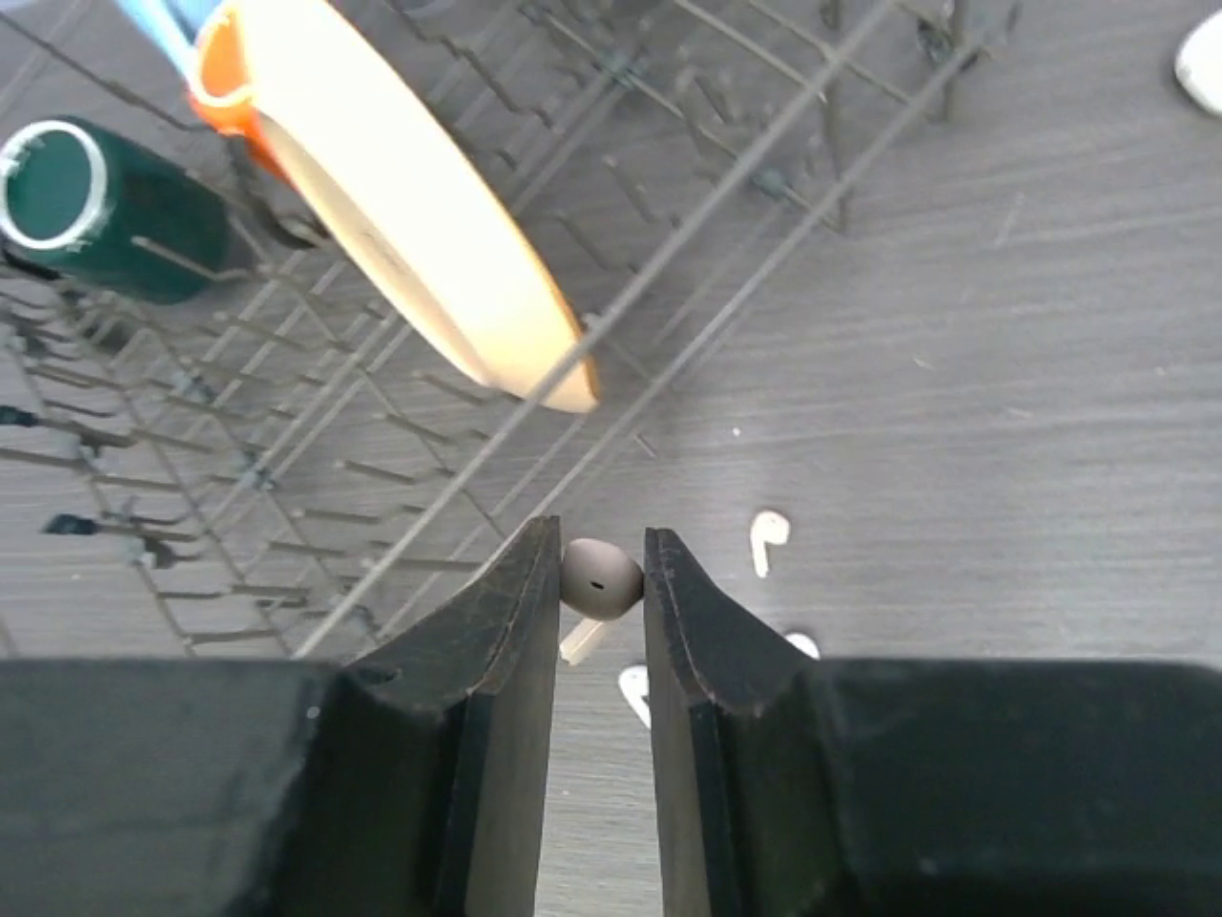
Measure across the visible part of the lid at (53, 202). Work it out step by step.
Physical size ~ 6.9 cm
Edges: (53, 121), (53, 249)
Size in pixels = 249 - 121 = 128 px
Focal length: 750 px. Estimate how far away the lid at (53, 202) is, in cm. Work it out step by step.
Depth = focal length * physical size / size in pixels = 750 * 6.9 / 128 = 40.4 cm
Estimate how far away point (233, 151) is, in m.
0.37
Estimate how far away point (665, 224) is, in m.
0.40
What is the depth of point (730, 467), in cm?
37.8
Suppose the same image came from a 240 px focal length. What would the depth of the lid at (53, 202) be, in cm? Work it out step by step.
Depth = focal length * physical size / size in pixels = 240 * 6.9 / 128 = 12.9 cm
